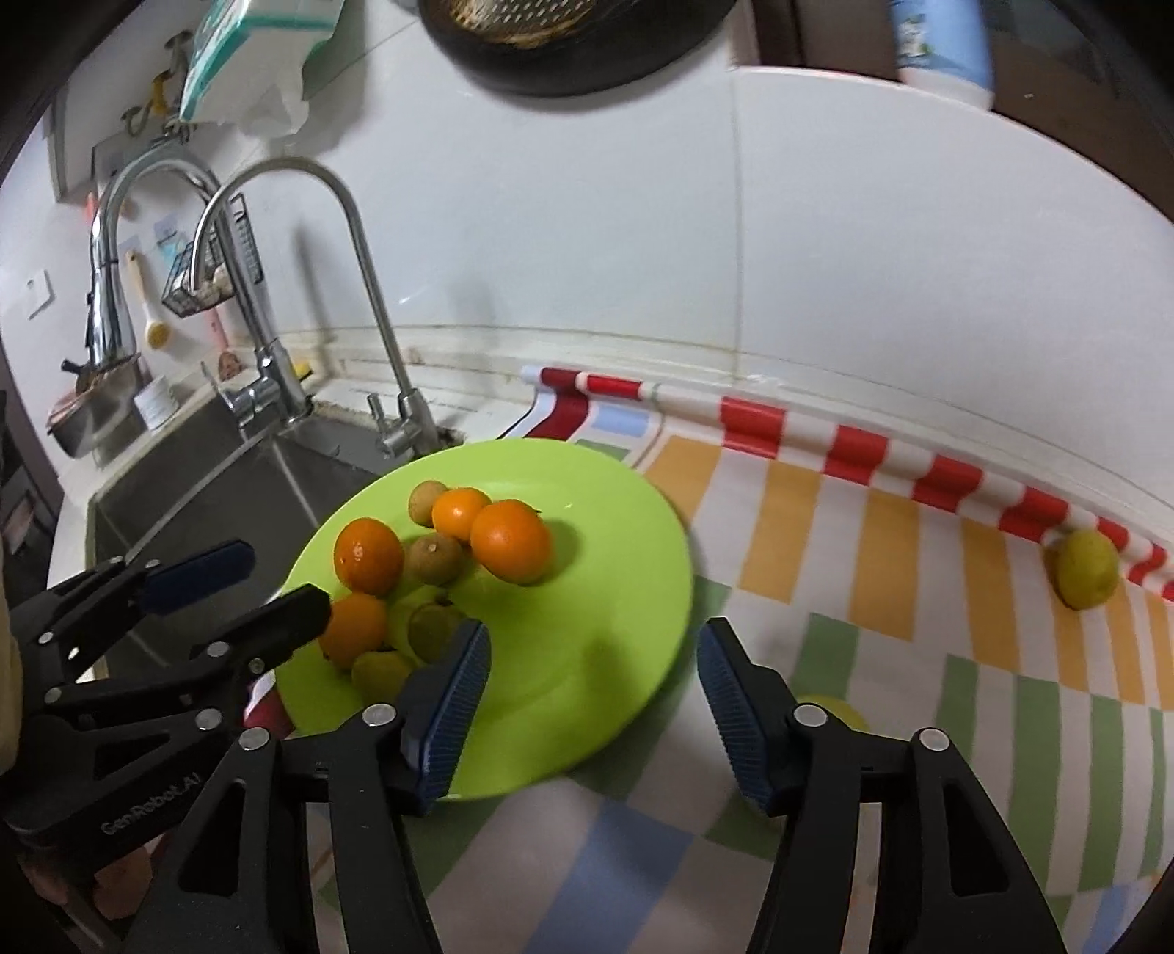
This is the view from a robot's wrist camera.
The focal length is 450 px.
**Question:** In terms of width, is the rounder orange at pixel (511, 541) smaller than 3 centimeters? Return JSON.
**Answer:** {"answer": false}

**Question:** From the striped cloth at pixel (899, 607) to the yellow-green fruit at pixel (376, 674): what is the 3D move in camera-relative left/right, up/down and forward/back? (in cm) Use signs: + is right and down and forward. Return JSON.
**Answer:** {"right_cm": -24.3, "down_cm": 1.8, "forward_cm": -2.4}

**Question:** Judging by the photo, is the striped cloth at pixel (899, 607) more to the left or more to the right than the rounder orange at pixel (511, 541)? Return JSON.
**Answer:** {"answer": "right"}

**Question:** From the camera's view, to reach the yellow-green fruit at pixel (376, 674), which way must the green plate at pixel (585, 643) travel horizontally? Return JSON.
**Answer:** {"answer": "left"}

